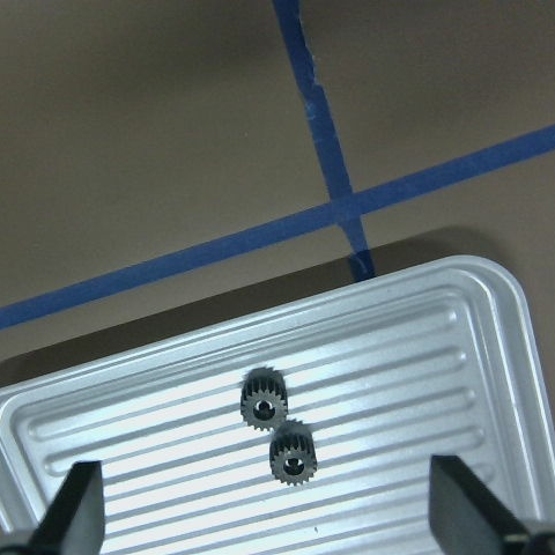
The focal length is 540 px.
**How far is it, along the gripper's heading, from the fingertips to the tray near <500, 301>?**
3.0 in

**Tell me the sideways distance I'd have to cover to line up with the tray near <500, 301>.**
4.2 in to the right

